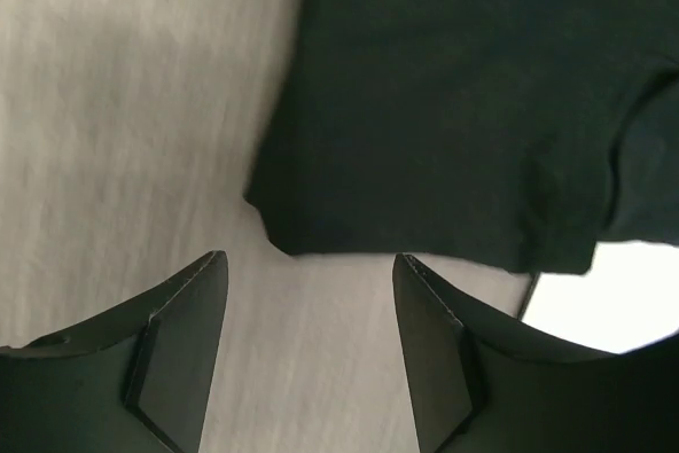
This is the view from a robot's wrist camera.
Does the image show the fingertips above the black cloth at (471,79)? no
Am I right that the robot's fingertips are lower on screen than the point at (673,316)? no
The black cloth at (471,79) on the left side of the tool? no
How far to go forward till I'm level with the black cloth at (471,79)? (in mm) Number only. 118
